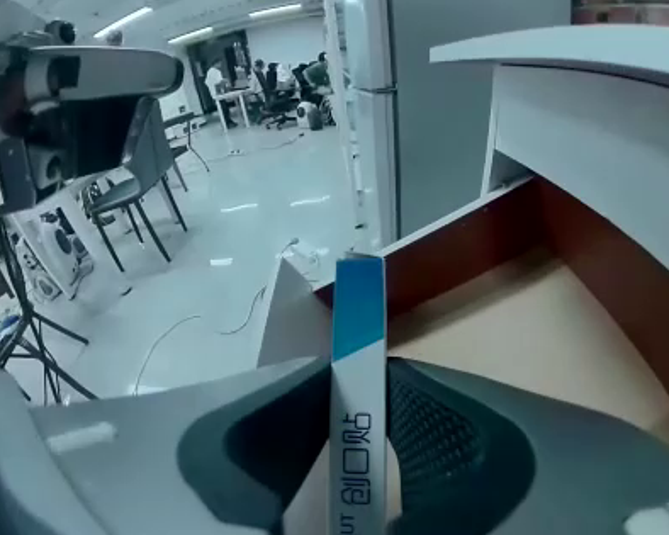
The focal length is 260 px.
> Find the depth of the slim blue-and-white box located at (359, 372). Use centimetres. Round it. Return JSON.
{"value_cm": 10}
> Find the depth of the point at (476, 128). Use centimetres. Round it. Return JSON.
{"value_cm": 51}
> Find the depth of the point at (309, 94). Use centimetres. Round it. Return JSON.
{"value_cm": 392}
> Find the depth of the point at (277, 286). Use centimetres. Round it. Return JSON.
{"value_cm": 24}
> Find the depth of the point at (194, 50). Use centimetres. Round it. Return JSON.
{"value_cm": 341}
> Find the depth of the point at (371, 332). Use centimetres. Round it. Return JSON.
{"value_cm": 10}
